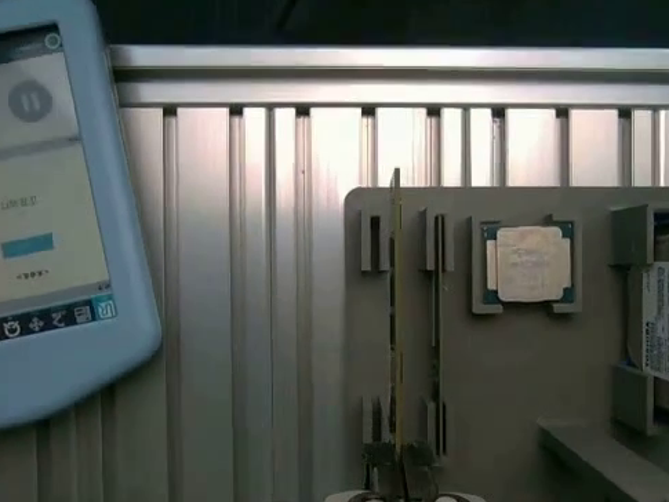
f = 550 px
Compared with the spot at x=141, y=363, is the spot at x=610, y=37 farther from the camera?
A. Yes
B. No
=> A
Estimate the camera's range to the spot at x=6, y=19.
A. 0.546 m
B. 0.306 m
=> B
How far does the spot at x=439, y=72 sit from the spot at x=173, y=174?
A. 0.110 m
B. 0.435 m
C. 0.174 m
D. 0.275 m
=> C
Tell me the distance from the viewpoint to the spot at x=290, y=217.
A. 1.812 m
B. 1.029 m
C. 0.332 m
D. 0.585 m
=> C
distance camera the spot at x=173, y=174
A. 0.161 m
B. 0.337 m
=> B
